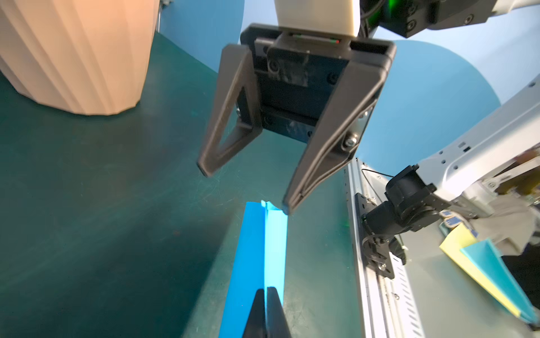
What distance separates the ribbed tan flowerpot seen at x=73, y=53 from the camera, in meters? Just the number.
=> 0.197
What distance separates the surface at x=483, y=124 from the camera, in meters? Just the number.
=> 0.277
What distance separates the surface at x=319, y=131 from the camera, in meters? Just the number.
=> 0.103
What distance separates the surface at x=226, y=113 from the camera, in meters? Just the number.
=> 0.112
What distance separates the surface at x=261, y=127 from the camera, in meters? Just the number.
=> 0.161
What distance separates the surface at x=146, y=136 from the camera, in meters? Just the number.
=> 0.282
